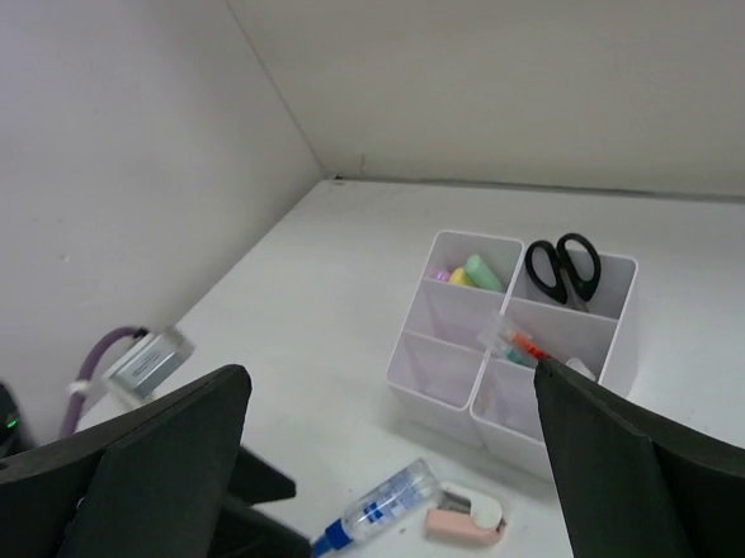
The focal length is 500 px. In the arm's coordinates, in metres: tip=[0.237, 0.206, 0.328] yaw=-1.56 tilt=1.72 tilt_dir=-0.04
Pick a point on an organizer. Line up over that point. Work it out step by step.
Organizer: pixel (475, 396)
Going straight down, the gripper lands: below the picture
Offset right in the picture ≈ -0.016 m
Offset up in the picture ≈ 0.167 m
Picture right, in the arm's axes = (cos(yaw), sin(yaw)) = (cos(-1.56), sin(-1.56)) = (0.011, -1.000)
Picture up, in the arm's axes = (-sin(yaw), cos(yaw)) = (1.000, 0.011)
Move = offset right × picture right + offset up × picture up = -0.016 × (0.011, -1.000) + 0.167 × (1.000, 0.011) = (0.167, 0.018) m
New position = tip + move = (0.237, 0.206) + (0.167, 0.018) = (0.404, 0.224) m
Length of the move = √(0.167² + 0.018²) = 0.168 m
Lined up before the move (within 0.02 m)? 0.168 ≥ 0.02, so no
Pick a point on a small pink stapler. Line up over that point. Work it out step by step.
Small pink stapler: pixel (466, 516)
Going straight down, the gripper lands: below the picture
Offset right in the picture ≈ -0.046 m
Offset up in the picture ≈ 0.094 m
Picture right, in the arm's axes = (cos(yaw), sin(yaw)) = (cos(-1.56), sin(-1.56)) = (0.011, -1.000)
Picture up, in the arm's axes = (-sin(yaw), cos(yaw)) = (1.000, 0.011)
Move = offset right × picture right + offset up × picture up = -0.046 × (0.011, -1.000) + 0.094 × (1.000, 0.011) = (0.093, 0.047) m
New position = tip + move = (0.237, 0.206) + (0.093, 0.047) = (0.330, 0.253) m
Length of the move = √(0.093² + 0.047²) = 0.104 m
Lined up before the move (within 0.02 m)? 0.104 ≥ 0.02, so no
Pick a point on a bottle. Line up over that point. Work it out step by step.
Bottle: pixel (413, 485)
Going straight down, the gripper lands: below the picture
Offset right in the picture ≈ -0.089 m
Offset up in the picture ≈ 0.127 m
Picture right, in the arm's axes = (cos(yaw), sin(yaw)) = (cos(-1.56), sin(-1.56)) = (0.011, -1.000)
Picture up, in the arm's axes = (-sin(yaw), cos(yaw)) = (1.000, 0.011)
Move = offset right × picture right + offset up × picture up = -0.089 × (0.011, -1.000) + 0.127 × (1.000, 0.011) = (0.126, 0.090) m
New position = tip + move = (0.237, 0.206) + (0.126, 0.090) = (0.363, 0.296) m
Length of the move = √(0.126² + 0.090²) = 0.155 m
Lined up before the move (within 0.02 m)? 0.155 ≥ 0.02, so no
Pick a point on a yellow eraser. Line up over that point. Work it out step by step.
Yellow eraser: pixel (458, 278)
Going straight down, the gripper lands: below the picture
Offset right in the picture ≈ -0.010 m
Offset up in the picture ≈ 0.272 m
Picture right, in the arm's axes = (cos(yaw), sin(yaw)) = (cos(-1.56), sin(-1.56)) = (0.011, -1.000)
Picture up, in the arm's axes = (-sin(yaw), cos(yaw)) = (1.000, 0.011)
Move = offset right × picture right + offset up × picture up = -0.010 × (0.011, -1.000) + 0.272 × (1.000, 0.011) = (0.272, 0.013) m
New position = tip + move = (0.237, 0.206) + (0.272, 0.013) = (0.509, 0.219) m
Length of the move = √(0.272² + 0.013²) = 0.272 m
Lined up before the move (within 0.02 m)? 0.272 ≥ 0.02, so no
